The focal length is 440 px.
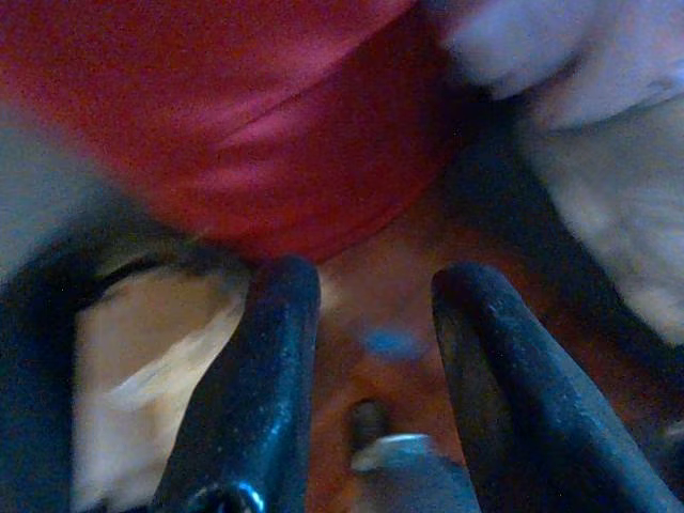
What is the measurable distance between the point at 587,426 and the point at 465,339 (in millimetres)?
27

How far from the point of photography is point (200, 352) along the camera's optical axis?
0.502 metres

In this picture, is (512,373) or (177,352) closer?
(512,373)

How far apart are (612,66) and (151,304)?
0.488m

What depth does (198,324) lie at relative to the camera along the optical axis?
19.81 inches

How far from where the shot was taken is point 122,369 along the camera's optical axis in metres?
0.489

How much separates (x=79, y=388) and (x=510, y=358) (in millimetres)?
537

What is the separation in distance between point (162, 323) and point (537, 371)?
0.498 meters

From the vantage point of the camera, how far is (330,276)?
70.3cm

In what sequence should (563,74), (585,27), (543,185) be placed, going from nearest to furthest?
(585,27) → (563,74) → (543,185)

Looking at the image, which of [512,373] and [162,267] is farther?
[162,267]

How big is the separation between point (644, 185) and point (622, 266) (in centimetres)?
13.1

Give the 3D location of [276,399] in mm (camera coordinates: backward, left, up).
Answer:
(-59, 9, -20)

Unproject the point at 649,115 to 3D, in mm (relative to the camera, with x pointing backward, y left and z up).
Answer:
(-328, -240, 110)

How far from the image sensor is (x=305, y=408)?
65 mm

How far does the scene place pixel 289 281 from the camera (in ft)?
0.281

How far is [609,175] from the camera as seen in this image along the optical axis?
40.2 centimetres

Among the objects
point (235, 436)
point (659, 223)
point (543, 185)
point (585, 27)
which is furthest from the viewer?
point (543, 185)

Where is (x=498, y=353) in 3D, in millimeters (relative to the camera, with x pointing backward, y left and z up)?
(-67, -25, -15)

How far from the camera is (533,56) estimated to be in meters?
0.293

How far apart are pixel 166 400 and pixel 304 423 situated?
19.54 inches

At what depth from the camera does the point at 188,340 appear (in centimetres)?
49.8

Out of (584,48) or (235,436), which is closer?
(235,436)
